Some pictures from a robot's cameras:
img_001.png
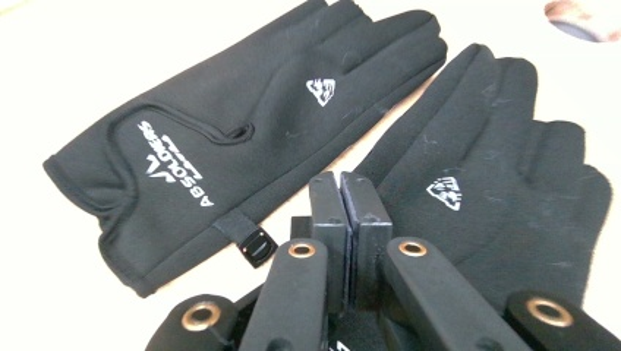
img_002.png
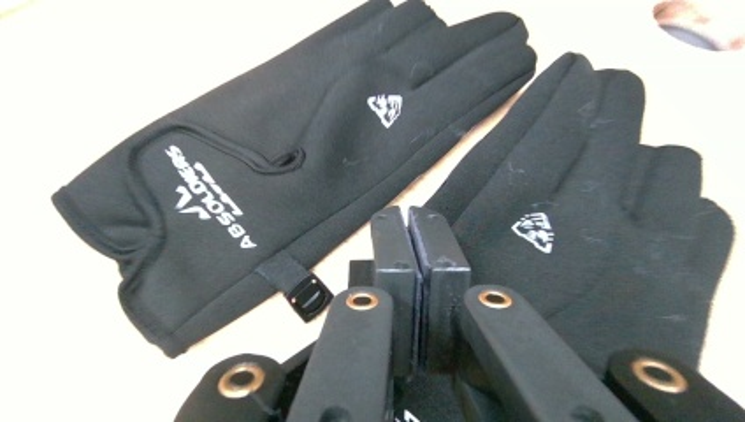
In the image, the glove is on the left.
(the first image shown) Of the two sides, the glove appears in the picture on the left.
